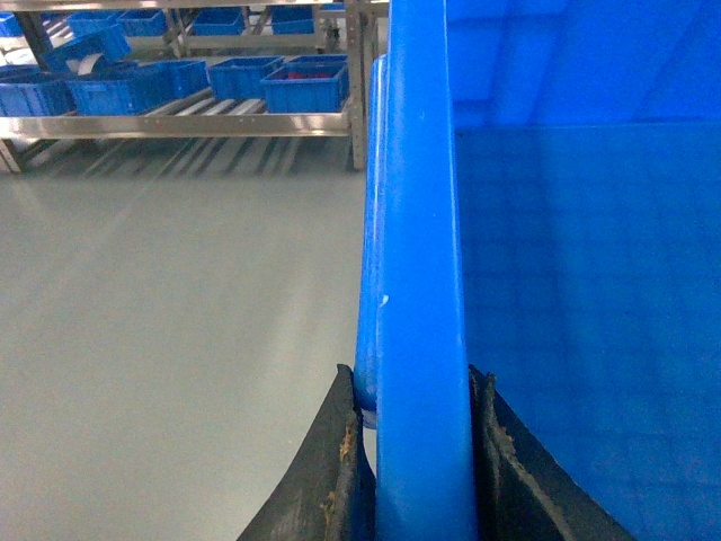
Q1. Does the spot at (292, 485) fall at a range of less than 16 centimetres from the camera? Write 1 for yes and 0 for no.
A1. 1

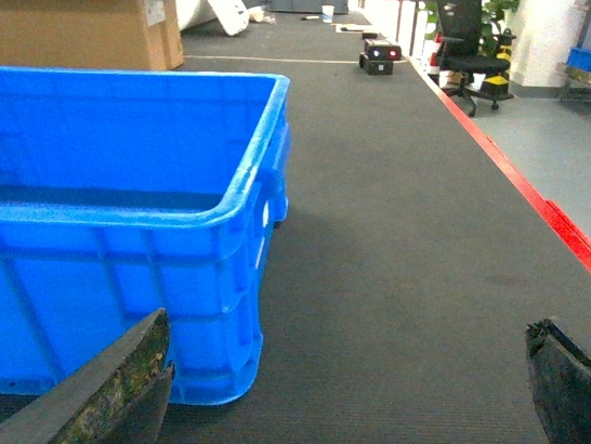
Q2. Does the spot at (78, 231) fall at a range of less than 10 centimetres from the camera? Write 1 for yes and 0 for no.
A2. 0

